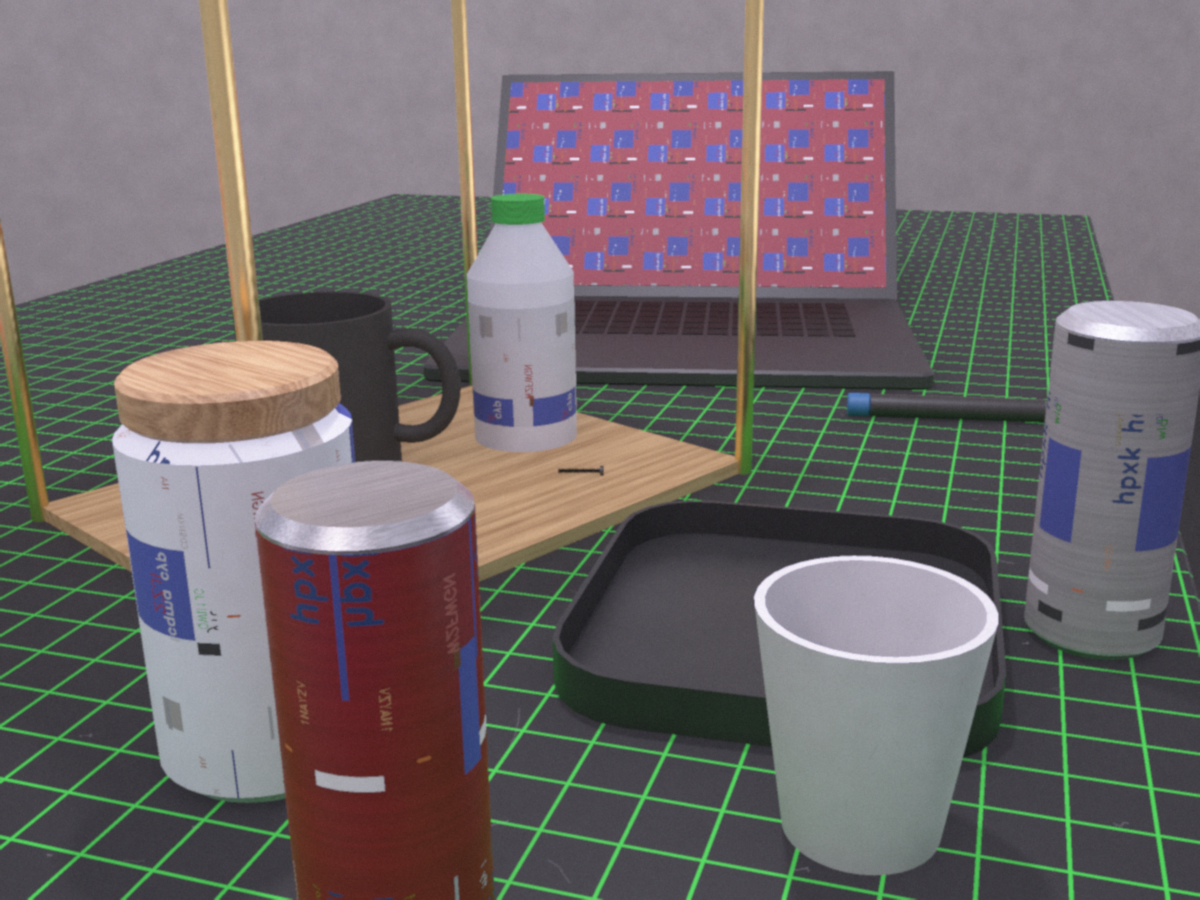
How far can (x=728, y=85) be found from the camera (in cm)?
113.1

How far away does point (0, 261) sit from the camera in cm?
60.5

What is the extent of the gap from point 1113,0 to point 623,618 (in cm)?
352.0

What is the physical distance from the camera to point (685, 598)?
1.793 ft

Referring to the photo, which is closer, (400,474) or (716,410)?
(400,474)

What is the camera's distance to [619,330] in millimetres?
968

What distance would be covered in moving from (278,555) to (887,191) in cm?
89.8

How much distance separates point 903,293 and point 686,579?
0.653 metres

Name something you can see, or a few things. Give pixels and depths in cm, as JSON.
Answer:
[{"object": "bottle", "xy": [522, 332], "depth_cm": 69.6}, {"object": "cup", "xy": [870, 713], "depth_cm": 34.8}]

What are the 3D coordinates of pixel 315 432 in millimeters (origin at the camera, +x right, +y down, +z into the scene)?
(-87, -5, 387)

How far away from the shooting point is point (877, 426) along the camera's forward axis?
0.778 metres

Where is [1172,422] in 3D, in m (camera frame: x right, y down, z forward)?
(0.210, -0.010, 0.461)

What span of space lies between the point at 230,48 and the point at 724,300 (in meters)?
0.682

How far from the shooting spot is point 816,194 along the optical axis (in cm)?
109.6

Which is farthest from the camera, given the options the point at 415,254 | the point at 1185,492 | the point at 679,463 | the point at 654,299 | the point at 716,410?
the point at 1185,492

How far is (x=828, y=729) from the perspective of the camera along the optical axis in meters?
0.356

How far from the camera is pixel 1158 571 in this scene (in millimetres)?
482

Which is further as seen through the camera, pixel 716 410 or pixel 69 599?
pixel 716 410
